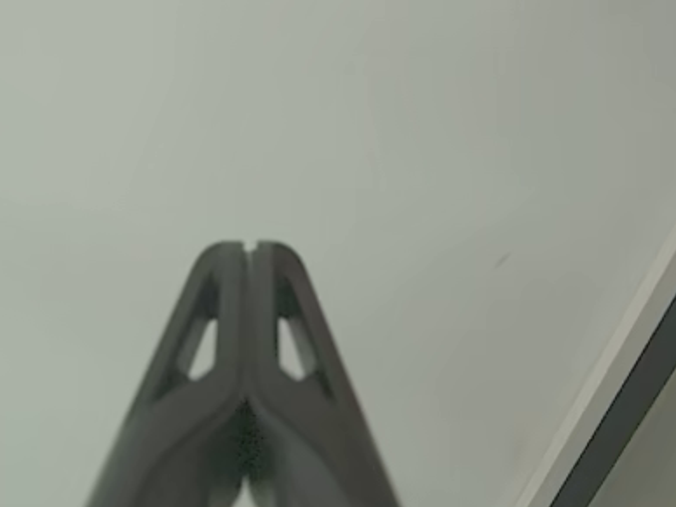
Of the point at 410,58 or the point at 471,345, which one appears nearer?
the point at 410,58

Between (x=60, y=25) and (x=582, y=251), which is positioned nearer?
(x=60, y=25)

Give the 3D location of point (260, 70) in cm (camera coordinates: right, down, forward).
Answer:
(-5.4, -12.5, 57.3)

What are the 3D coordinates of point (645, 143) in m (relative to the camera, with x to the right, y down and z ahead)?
(0.226, -0.082, 0.653)

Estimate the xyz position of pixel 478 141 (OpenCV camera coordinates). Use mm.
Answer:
(99, -82, 629)

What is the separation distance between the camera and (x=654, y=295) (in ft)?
2.373

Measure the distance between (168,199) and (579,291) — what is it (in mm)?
345

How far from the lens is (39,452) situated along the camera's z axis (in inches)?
29.23

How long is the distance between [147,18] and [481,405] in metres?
0.450

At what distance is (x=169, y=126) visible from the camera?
0.586 m

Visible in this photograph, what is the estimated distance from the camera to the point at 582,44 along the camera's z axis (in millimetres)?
598

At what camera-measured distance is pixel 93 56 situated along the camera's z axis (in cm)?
55.0

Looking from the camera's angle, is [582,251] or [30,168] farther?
[582,251]

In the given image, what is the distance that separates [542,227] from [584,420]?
21.5 centimetres

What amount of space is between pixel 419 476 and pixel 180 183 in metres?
0.384

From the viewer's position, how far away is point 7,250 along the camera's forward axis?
0.623m

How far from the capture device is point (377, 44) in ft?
1.885

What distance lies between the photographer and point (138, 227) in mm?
629

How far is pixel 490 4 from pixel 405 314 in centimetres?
26.0

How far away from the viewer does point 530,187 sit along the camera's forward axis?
660 mm

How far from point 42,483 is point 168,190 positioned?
1.079 feet
